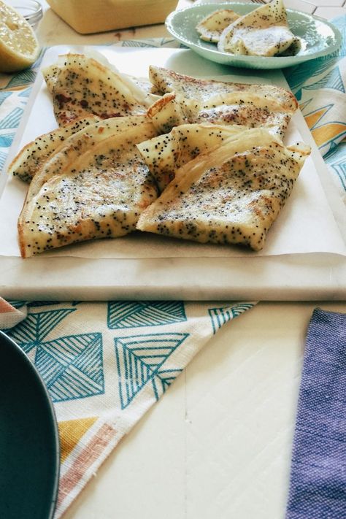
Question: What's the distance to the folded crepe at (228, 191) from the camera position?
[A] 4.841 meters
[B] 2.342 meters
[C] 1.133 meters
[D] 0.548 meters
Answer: [D]

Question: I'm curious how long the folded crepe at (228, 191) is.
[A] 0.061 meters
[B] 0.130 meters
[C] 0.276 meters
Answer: [B]

